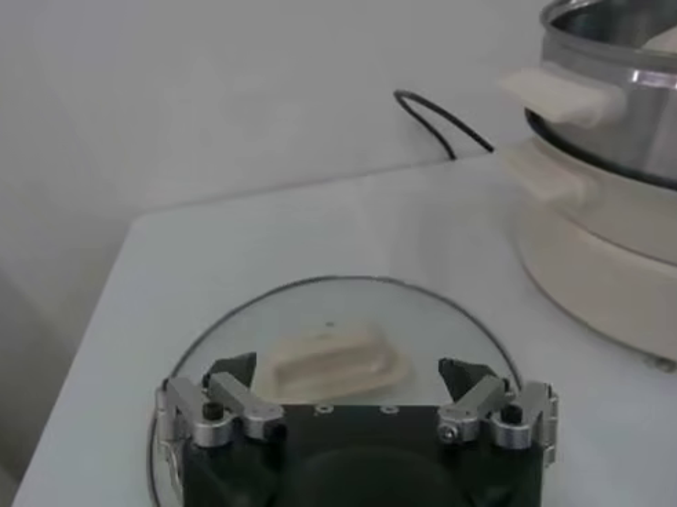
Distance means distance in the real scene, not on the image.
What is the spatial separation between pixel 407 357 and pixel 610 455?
0.469ft

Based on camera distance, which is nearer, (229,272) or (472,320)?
(472,320)

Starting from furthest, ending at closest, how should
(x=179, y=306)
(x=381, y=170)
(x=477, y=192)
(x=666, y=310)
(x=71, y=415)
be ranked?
(x=381, y=170) > (x=477, y=192) > (x=179, y=306) > (x=71, y=415) > (x=666, y=310)

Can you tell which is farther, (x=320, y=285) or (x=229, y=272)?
(x=229, y=272)

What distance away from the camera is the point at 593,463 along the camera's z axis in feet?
0.967

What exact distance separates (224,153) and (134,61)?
14.4cm

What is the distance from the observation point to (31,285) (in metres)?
0.646

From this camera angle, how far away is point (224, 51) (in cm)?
51.3

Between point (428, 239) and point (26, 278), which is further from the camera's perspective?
point (26, 278)

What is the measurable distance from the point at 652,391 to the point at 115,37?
60.2 cm

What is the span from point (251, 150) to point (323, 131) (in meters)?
0.096

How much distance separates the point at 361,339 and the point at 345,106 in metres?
0.350

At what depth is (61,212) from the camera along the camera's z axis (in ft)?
1.941

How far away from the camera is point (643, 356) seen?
0.353 meters

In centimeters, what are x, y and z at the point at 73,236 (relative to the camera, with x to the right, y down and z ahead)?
(-36.6, -2.4, 61.1)

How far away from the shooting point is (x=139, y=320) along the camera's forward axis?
17.46 inches

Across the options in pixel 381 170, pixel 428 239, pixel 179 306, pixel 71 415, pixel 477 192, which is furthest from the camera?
pixel 381 170

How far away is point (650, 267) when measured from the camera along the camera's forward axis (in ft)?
1.027

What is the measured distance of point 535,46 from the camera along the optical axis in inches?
21.68

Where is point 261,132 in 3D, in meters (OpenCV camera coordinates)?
(-0.098, -0.152, 0.571)

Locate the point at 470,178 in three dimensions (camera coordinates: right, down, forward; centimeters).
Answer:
(16.8, -9.5, 58.3)

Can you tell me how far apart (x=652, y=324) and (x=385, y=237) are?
10.08 inches

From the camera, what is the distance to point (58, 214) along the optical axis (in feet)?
1.939
